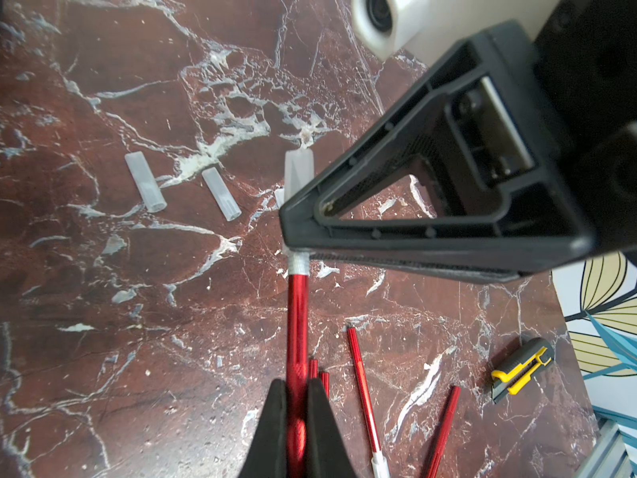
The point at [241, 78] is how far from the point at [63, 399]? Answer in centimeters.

About 25.6 cm

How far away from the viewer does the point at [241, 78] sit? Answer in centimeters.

About 24.0 cm

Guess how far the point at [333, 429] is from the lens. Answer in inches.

About 2.8 in

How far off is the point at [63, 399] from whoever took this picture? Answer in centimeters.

About 13.5 cm

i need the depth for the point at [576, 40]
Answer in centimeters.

About 7.9 cm

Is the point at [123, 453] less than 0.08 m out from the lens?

No

